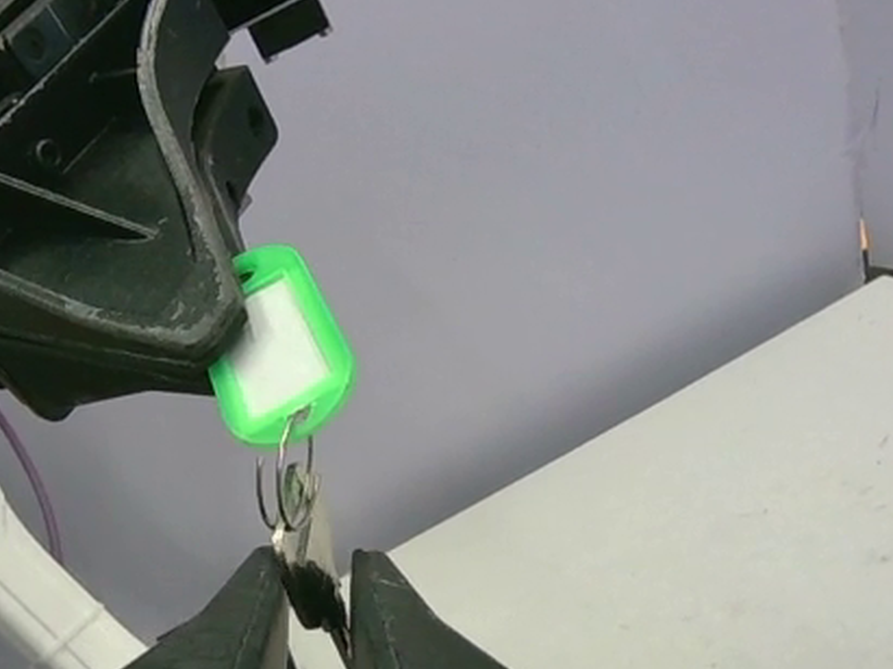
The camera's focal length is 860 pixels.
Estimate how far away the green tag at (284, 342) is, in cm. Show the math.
True span ≈ 2.0 cm
Endpoints: (217, 361), (338, 327)
Span in pixels = √((338 − 217)² + (361 − 327)²) = 126 px
Depth = focal length × true span ÷ span in pixels = 860 × 2.0 ÷ 126 = 13.7 cm
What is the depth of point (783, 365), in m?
0.819
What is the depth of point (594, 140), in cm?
76.2
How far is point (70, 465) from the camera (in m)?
0.757
